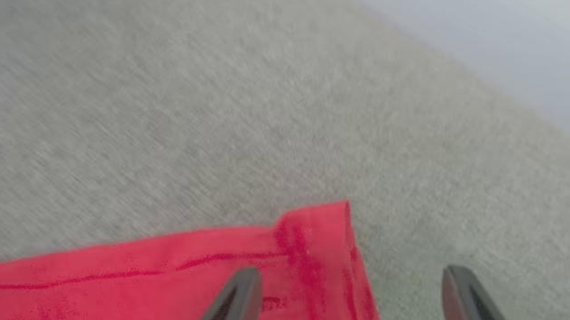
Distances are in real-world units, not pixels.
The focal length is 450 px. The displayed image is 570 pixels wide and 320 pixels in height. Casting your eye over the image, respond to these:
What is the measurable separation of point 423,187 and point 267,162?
0.226 ft

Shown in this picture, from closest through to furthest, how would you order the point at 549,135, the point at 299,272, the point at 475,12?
the point at 299,272 < the point at 549,135 < the point at 475,12

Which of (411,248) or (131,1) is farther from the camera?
(131,1)

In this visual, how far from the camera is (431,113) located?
0.695ft

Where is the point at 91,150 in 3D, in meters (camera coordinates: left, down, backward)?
(0.076, -0.003, -0.188)

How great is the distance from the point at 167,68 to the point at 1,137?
0.071 metres

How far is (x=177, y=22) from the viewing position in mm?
225

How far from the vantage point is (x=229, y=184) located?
0.184m

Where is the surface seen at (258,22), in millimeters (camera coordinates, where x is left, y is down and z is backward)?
(12, -68, -231)

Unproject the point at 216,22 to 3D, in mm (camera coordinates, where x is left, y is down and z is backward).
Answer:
(33, -66, -228)

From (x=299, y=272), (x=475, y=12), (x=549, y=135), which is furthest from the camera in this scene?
(x=475, y=12)

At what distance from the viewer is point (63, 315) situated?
0.157 meters

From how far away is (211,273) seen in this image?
16.5cm

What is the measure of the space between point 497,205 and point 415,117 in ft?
0.184

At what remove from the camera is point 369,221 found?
179 mm

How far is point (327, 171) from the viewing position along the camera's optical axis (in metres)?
0.190

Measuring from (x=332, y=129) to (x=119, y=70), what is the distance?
3.80 inches

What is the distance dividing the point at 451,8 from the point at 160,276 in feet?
0.953

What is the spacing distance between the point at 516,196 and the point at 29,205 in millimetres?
202

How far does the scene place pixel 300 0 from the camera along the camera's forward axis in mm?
242

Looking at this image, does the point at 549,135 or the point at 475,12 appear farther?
the point at 475,12

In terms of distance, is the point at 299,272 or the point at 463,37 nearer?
the point at 299,272

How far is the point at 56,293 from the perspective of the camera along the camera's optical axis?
0.160 m
